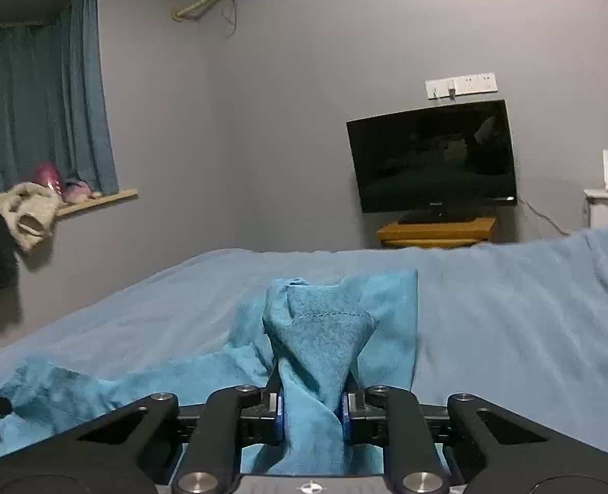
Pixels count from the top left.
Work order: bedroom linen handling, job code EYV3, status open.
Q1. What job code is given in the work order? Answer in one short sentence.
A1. The job code is EYV3.

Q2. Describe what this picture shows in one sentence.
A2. A black two-jawed gripper pinches a bright blue cloth over a bed with a paler blue cover, in a grey-walled room with a television and a curtain.

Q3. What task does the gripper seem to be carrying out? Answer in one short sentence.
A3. It seems to be picking up or folding a piece of cloth on a bed.

Q4. what's the real distance point (x=100, y=81) to the wooden stand located at (x=437, y=232)
A4. Approximately 2.13 m

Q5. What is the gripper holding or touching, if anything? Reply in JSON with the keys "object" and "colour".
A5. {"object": "cloth", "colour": "blue"}

